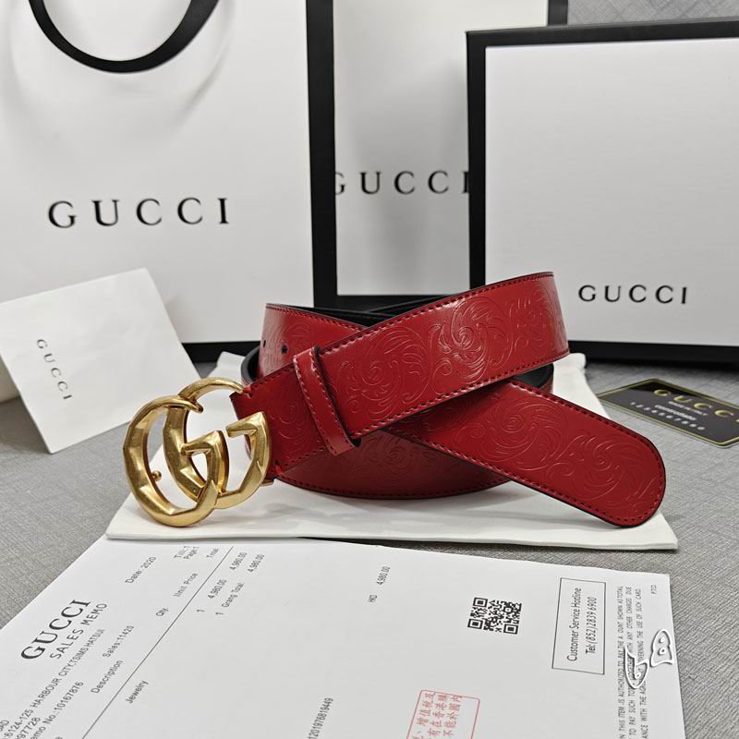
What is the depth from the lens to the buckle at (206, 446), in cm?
39.2
